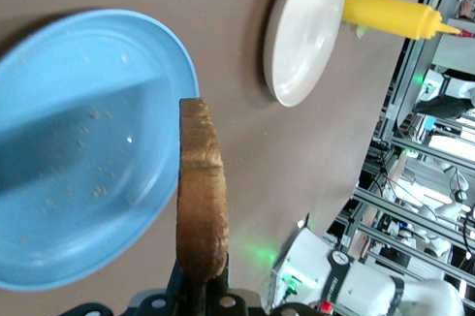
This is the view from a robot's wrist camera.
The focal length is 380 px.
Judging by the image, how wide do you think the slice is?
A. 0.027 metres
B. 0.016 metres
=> B
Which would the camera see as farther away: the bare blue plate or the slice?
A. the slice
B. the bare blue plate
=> B
